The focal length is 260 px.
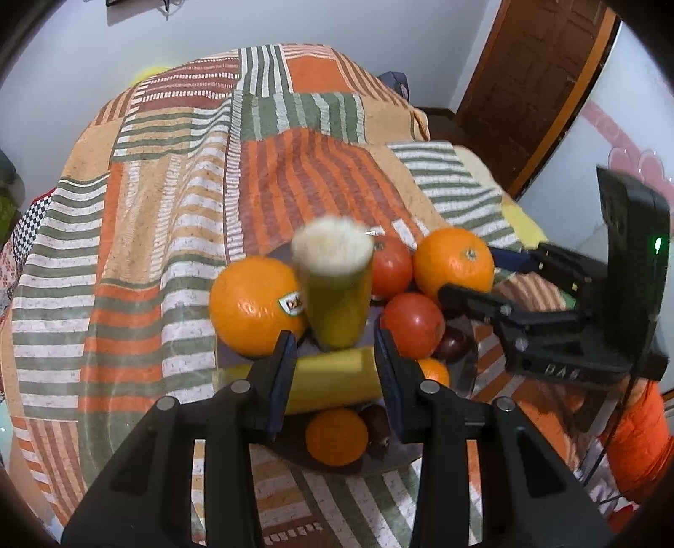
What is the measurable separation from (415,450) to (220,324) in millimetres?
146

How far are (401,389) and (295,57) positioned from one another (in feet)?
2.000

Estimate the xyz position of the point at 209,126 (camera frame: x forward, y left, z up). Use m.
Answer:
(0.282, 0.175, 0.198)

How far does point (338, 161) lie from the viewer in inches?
11.51

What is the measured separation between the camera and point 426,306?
0.158m

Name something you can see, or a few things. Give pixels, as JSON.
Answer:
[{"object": "brown wooden door", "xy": [534, 80]}, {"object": "cut cane stalk", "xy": [335, 291]}]

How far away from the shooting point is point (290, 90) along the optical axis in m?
0.352

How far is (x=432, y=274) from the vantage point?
166 millimetres

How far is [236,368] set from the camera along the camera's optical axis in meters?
0.134

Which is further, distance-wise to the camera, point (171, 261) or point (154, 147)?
point (154, 147)

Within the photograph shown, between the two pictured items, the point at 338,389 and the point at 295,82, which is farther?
the point at 295,82

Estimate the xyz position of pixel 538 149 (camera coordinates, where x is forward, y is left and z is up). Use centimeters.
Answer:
(82.9, -93.4, 56.8)

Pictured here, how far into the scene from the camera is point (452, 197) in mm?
289

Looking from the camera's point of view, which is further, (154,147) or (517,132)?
(517,132)

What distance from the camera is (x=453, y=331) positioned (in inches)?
6.97

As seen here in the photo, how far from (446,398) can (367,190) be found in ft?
0.783

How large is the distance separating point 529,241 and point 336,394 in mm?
347

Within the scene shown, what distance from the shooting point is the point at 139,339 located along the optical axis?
0.163m
